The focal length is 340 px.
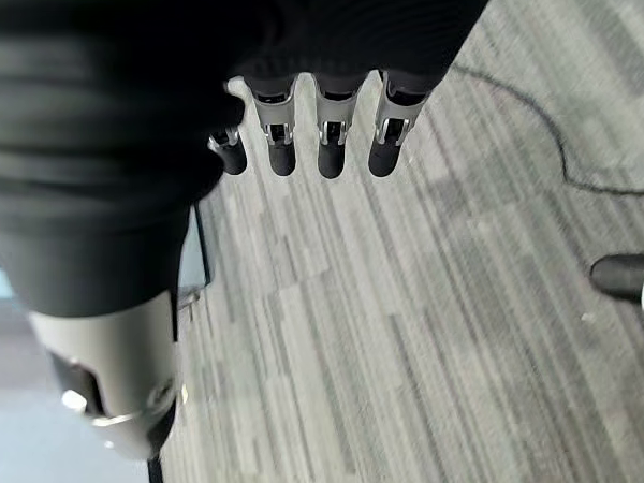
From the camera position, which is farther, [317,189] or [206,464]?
[206,464]

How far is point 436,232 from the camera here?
2.161 ft

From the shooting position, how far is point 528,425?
0.548 metres

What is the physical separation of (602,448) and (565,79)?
55.5cm

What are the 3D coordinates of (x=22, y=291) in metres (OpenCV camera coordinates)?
(-0.054, 0.009, 0.057)

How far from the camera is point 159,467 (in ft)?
4.095

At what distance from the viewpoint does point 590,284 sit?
0.516 m

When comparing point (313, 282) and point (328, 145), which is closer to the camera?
point (328, 145)

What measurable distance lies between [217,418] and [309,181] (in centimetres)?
79.9

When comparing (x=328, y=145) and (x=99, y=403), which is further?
(x=328, y=145)

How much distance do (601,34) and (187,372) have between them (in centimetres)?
134.7

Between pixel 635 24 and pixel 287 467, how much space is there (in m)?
1.118

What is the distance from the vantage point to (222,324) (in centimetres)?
105.5

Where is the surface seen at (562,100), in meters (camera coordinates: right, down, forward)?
(0.376, -0.220, 0.554)

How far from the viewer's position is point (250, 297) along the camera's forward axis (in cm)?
98.2

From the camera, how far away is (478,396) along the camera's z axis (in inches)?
23.42

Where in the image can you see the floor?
(407, 333)

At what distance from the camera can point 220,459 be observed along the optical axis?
3.385 ft
